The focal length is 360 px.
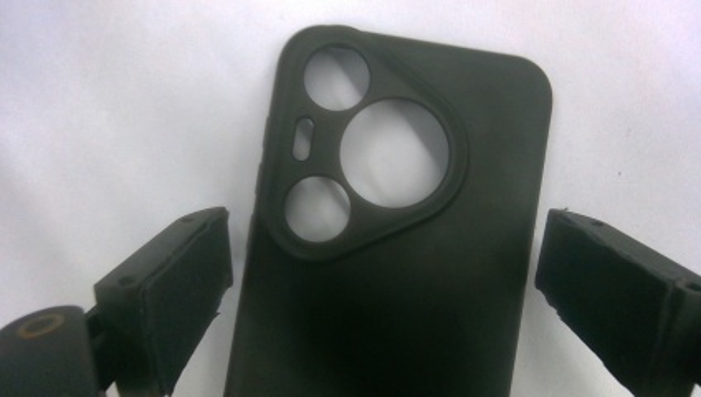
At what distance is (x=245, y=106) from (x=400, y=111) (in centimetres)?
4.8

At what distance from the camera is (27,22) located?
112mm

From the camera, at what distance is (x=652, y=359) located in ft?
0.200

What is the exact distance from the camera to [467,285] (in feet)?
0.330

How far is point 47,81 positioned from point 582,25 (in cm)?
16.9

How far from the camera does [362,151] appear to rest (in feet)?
0.366

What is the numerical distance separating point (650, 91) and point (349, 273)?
10.9cm

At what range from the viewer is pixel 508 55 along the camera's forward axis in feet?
0.337

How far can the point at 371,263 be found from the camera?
10.0 centimetres

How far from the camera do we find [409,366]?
99 millimetres

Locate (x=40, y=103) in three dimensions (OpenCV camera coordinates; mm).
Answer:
(-97, -30, 112)

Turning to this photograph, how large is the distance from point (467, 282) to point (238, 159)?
0.077 meters

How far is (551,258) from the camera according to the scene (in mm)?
86

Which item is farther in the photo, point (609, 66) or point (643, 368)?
point (609, 66)

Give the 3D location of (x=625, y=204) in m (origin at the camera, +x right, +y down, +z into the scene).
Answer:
(0.086, 0.002, 0.111)

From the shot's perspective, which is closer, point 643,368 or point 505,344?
point 643,368

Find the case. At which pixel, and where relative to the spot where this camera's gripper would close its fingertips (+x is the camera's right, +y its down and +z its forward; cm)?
(397, 273), offset (0.4, 1.4, -1.2)
